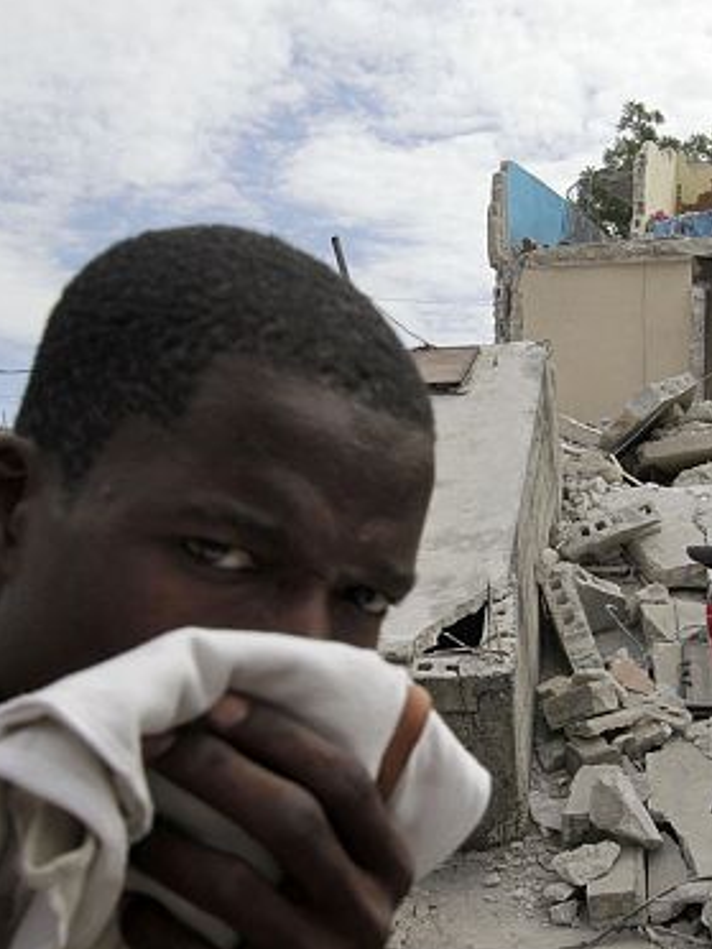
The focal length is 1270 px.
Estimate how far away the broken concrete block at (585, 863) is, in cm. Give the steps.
Edge pixels: (553, 872), (621, 847)
True size ≈ 32.7 cm
Apparent size = sqrt((621 - 553)^2 + (872 - 847)^2) = 72 px
Distance = focal length * true size / apparent size = 1270 * 32.7 / 72 = 576.8 cm
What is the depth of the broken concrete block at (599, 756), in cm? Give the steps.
Edge pixels: (567, 765), (624, 756)
True size ≈ 31.1 cm
Apparent size = sqrt((624 - 567)^2 + (765 - 756)^2) = 58 px
Distance = focal length * true size / apparent size = 1270 * 31.1 / 58 = 681.0 cm
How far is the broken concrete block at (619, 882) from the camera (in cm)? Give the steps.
Edge pixels: (645, 861), (587, 921)
True size ≈ 36.4 cm
Apparent size = sqrt((645 - 587)^2 + (921 - 861)^2) = 83 px
Distance = focal length * true size / apparent size = 1270 * 36.4 / 83 = 557.0 cm
